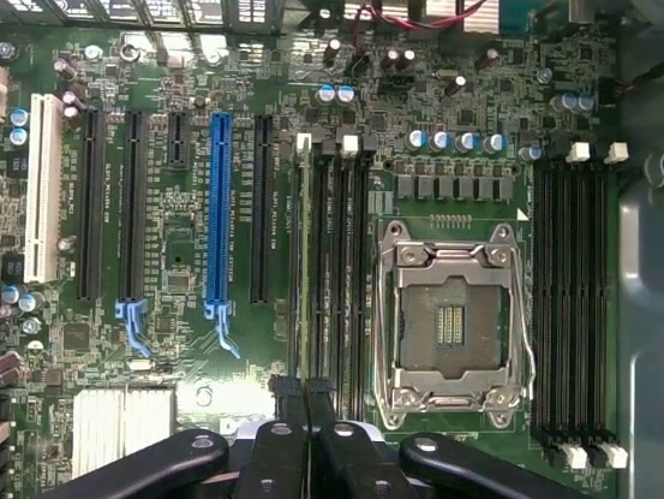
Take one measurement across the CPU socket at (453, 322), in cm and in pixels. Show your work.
Real span ~ 8.3 cm
Opposite edges: (453, 242), (453, 410)
Span in the image = 410 - 242 = 168 px
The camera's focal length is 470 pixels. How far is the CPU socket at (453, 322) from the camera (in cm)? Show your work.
Depth = focal length * real span / span in the image = 470 * 8.3 / 168 = 23.2 cm
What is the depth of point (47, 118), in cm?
21.4
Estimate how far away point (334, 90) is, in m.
0.231
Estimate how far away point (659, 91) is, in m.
0.222
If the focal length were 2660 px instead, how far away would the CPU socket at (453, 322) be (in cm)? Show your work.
Depth = focal length * real span / span in the image = 2660 * 8.3 / 168 = 131.4 cm
